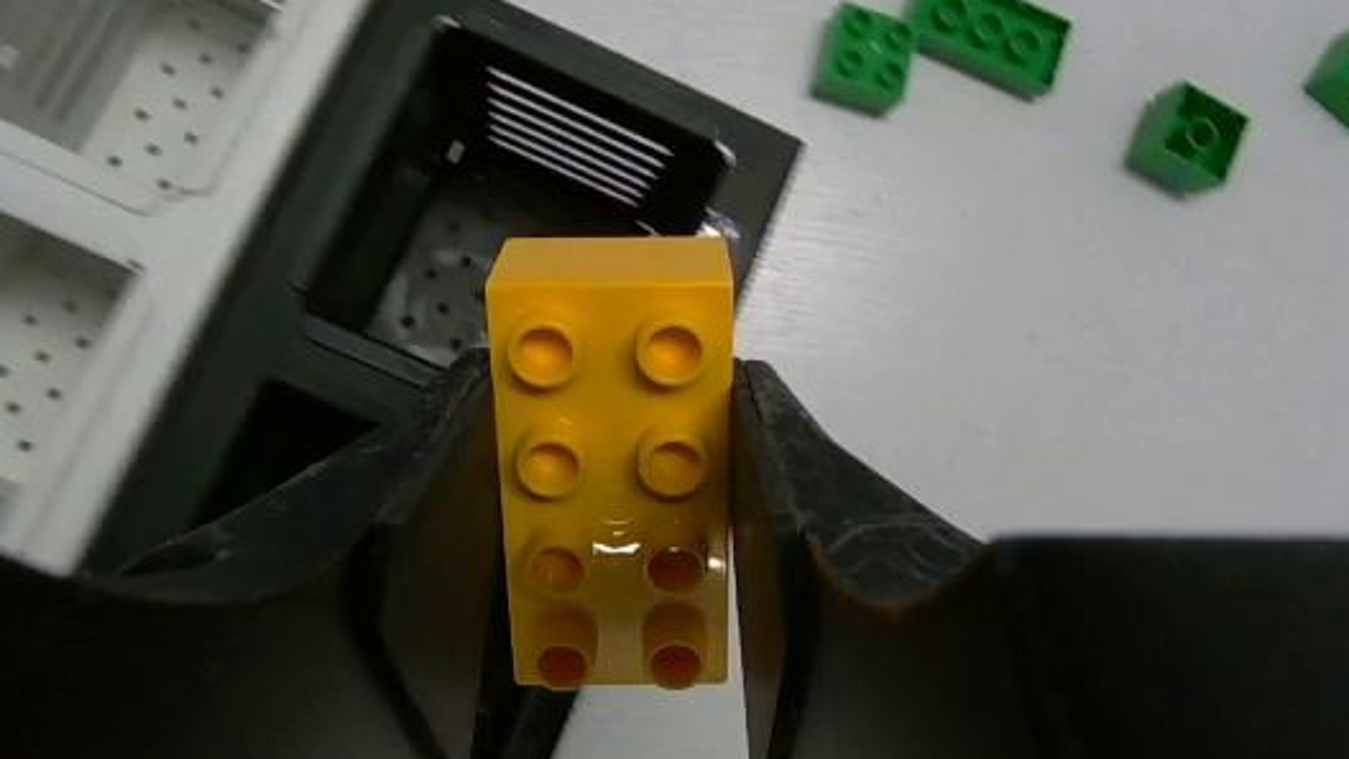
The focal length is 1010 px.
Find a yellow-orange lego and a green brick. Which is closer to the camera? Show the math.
Yellow-orange lego: pixel (609, 328), depth ≈ 12.9 cm
Green brick: pixel (977, 29), depth ≈ 39.2 cm
Comparison: 12.9 < 39.2
Closer to the camera: yellow-orange lego
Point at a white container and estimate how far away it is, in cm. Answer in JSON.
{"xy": [108, 3], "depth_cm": 29.7}
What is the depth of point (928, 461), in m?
0.374
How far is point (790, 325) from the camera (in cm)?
37.4
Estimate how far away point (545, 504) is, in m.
0.137
